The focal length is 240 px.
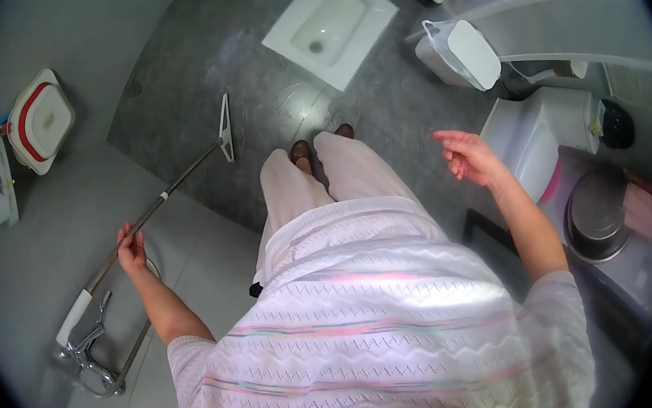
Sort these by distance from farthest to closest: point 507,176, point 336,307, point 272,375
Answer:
1. point 507,176
2. point 336,307
3. point 272,375

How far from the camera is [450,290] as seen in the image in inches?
6.67

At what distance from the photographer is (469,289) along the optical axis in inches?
6.53

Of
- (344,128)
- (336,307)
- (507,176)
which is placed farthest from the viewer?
(344,128)

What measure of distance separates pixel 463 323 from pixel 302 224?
0.277m

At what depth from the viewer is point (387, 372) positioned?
13.4cm

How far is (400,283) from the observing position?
0.618 ft

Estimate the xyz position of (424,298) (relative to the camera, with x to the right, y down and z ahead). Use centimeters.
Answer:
(7.9, 7.7, 17.4)

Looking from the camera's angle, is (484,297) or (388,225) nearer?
(484,297)

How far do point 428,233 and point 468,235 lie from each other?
1.306m

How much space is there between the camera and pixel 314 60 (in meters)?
0.990

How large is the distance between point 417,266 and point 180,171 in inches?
47.02

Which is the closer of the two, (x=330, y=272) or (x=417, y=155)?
(x=330, y=272)

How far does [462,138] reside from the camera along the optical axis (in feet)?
1.187

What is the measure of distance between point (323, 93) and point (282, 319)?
103.1cm

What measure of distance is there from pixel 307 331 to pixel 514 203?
0.332 metres

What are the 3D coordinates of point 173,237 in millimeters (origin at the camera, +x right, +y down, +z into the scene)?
(-578, 139, 790)

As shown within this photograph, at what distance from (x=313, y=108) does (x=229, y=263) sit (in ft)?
2.470

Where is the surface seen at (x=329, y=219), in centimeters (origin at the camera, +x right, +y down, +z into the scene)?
(0.5, 2.3, 35.8)

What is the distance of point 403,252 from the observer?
0.209m

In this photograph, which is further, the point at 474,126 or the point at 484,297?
the point at 474,126

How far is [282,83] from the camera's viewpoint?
0.982m

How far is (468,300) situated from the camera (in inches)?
6.44
